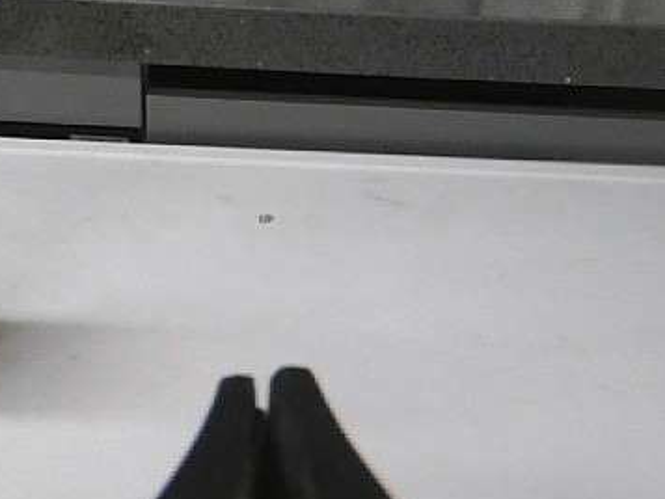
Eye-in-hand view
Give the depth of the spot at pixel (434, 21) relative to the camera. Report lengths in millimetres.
544
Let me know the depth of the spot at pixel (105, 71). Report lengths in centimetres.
56.8
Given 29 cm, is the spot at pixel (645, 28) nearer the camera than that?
Nope
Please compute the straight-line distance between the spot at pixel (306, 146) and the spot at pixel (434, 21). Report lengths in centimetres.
11.8
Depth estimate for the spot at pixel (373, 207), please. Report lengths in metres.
0.534
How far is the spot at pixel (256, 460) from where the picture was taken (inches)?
3.6
